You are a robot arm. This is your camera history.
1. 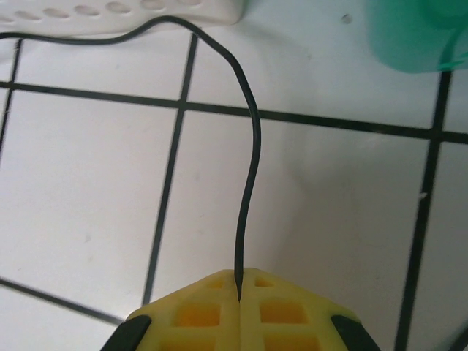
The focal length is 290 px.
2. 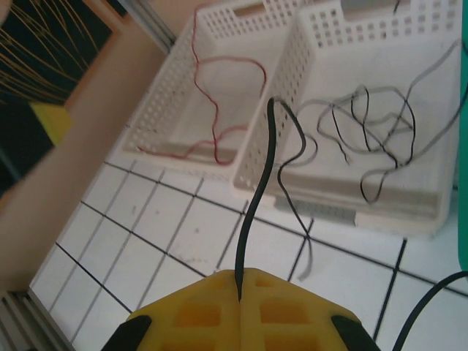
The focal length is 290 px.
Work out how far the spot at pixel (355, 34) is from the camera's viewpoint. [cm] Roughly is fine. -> The camera is 41 cm from the spot at pixel (355, 34).
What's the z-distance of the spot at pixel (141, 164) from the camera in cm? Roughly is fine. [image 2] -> Depth: 58 cm.
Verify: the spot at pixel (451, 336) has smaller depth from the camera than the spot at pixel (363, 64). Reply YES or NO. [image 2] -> YES.
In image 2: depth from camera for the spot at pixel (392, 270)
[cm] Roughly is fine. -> Around 29 cm.
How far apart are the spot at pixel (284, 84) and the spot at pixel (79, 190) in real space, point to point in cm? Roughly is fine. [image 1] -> They're about 11 cm apart.
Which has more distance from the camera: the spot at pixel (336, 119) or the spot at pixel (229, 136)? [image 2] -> The spot at pixel (229, 136) is more distant.
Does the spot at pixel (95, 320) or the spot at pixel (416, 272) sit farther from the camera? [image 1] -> I'd go with the spot at pixel (95, 320).
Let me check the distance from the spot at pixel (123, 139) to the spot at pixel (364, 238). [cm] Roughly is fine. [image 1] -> Straight line: 11 cm.
